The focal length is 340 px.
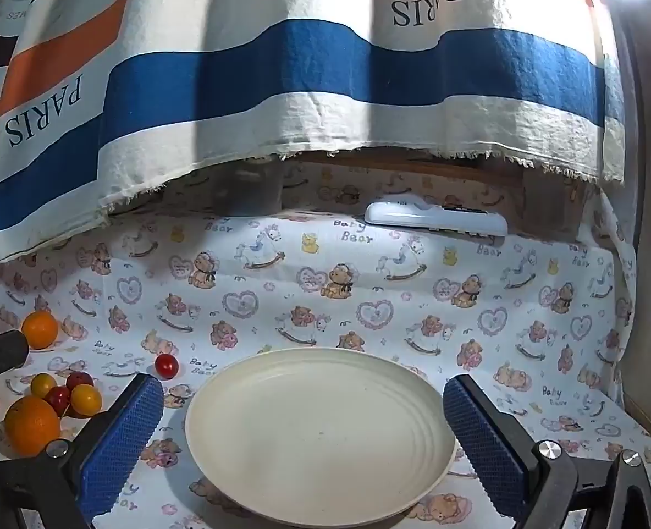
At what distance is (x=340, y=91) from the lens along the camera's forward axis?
24.1 cm

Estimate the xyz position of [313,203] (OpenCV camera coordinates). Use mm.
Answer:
(-14, -73, 400)

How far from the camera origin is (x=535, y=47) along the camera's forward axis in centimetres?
19.6

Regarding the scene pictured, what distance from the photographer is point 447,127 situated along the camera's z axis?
0.28 metres

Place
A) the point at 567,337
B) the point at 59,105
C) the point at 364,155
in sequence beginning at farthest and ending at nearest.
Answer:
the point at 364,155 > the point at 567,337 > the point at 59,105

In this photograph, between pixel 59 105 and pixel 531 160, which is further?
pixel 59 105

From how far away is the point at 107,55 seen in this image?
9.33 inches

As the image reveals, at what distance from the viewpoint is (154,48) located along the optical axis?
0.20m

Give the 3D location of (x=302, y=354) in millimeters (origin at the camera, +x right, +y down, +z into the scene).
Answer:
(-21, 85, 309)

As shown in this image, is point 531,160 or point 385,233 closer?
point 531,160

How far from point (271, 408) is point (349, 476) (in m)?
0.09

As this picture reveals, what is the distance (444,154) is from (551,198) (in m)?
0.14

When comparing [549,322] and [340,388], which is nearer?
[340,388]

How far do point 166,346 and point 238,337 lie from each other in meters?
0.08

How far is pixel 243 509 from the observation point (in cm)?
15.9

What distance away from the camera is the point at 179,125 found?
0.783 feet

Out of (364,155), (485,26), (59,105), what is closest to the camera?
(485,26)

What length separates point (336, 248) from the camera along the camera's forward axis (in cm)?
30.6

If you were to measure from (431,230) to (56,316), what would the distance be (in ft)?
1.49

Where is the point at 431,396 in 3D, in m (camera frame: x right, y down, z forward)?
(0.088, 0.107, 0.252)

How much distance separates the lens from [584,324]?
1.032ft

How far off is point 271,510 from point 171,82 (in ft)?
1.02

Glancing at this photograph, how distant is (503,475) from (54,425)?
10.60 inches
